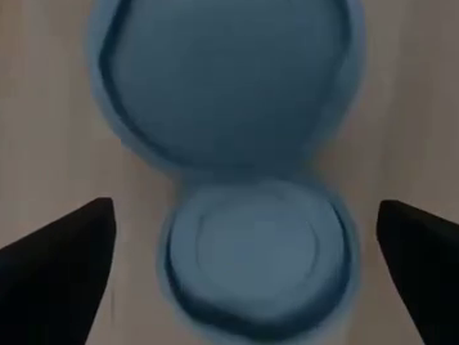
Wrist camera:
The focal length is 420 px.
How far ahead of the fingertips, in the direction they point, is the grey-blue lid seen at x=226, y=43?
0.8 centimeters
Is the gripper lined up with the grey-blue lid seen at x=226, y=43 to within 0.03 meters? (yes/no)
no
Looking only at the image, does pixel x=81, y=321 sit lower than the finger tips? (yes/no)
yes
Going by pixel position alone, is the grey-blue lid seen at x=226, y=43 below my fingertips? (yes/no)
no
